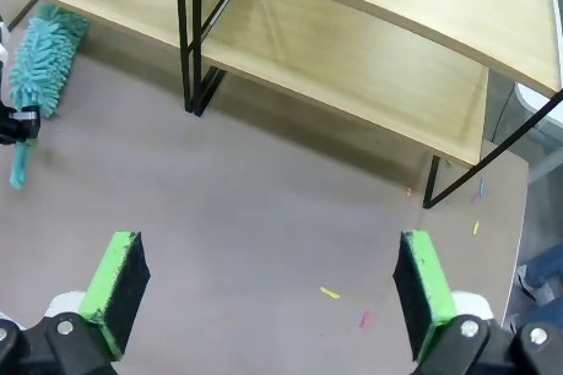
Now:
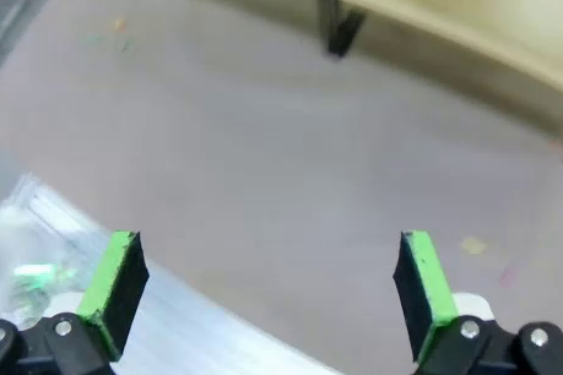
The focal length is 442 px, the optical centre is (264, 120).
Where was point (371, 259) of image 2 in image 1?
[233, 309]
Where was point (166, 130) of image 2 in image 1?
[27, 182]
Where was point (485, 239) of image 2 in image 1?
[345, 285]
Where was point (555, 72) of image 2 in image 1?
[407, 127]
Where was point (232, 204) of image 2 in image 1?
[93, 257]
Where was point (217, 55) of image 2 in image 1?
[79, 109]
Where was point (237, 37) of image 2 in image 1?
[99, 91]
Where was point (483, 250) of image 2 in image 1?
[344, 296]
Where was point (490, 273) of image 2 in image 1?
[353, 317]
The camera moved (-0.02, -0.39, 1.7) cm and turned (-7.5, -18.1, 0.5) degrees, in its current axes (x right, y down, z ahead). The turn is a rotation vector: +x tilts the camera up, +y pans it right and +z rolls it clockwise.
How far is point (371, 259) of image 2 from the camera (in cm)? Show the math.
Same point in image 1: (233, 309)
Lens distortion: too large to triangulate
Depth by eye ≈ 55.8 cm
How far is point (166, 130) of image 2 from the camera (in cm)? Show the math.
Same point in image 1: (27, 182)
Lens distortion: too large to triangulate
Depth by eye ≈ 68.0 cm
